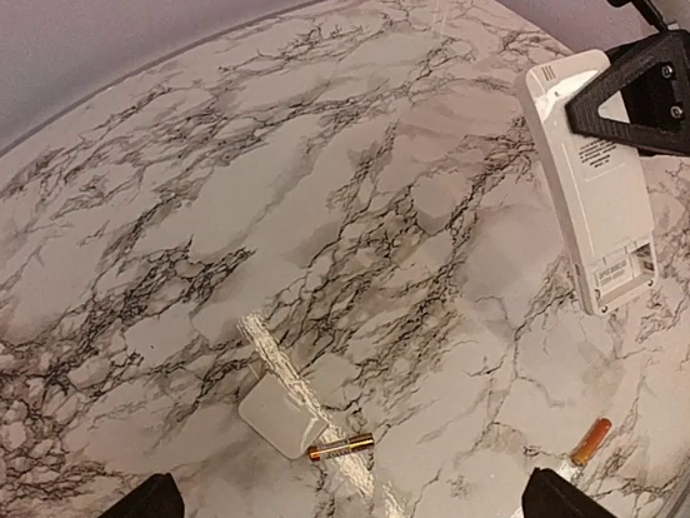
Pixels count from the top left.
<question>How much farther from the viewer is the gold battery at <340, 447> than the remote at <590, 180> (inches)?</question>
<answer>About 3.3 inches</answer>
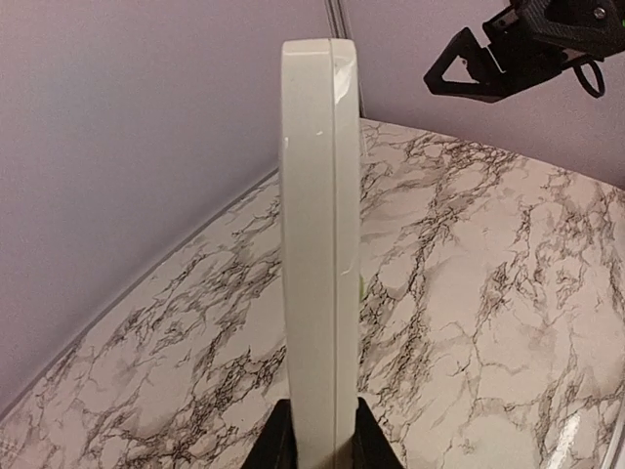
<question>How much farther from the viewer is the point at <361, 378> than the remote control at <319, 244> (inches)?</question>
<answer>About 11.0 inches</answer>
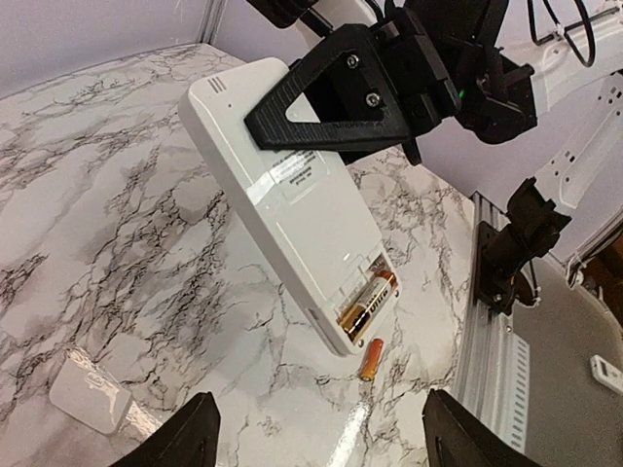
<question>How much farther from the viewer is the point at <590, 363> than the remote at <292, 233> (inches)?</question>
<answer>About 11.3 inches</answer>
